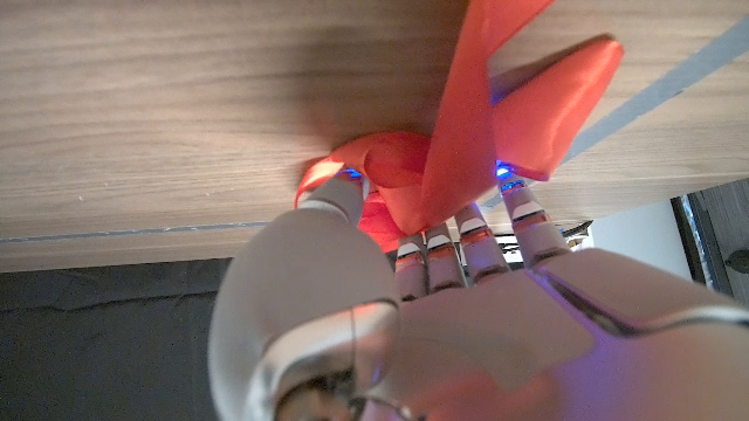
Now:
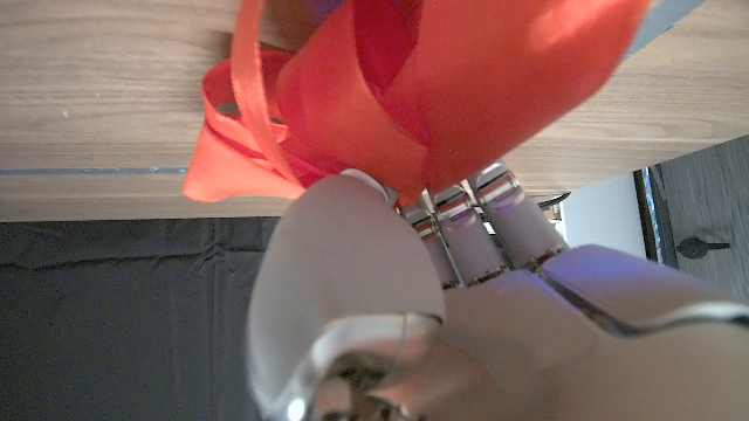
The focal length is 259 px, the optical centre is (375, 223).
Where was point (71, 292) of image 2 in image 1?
[102, 332]
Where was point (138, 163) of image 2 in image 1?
[152, 225]
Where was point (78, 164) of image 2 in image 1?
[100, 229]
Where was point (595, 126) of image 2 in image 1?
[609, 171]
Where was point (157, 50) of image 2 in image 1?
[152, 151]
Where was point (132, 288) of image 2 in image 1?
[156, 327]
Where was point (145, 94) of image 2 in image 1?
[148, 180]
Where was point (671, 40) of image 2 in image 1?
[682, 101]
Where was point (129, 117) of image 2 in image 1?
[137, 196]
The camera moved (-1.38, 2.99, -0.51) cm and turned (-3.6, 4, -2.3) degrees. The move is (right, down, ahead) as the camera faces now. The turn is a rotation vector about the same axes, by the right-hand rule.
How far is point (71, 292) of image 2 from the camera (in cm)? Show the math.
Same point in image 1: (102, 332)
Lens distortion: small, but non-square pixels can throw off triangulation
Estimated depth ≈ 58.6 cm
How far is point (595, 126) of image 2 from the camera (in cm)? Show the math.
Same point in image 1: (609, 171)
Lens distortion: small, but non-square pixels can throw off triangulation
Estimated depth ≈ 20.8 cm
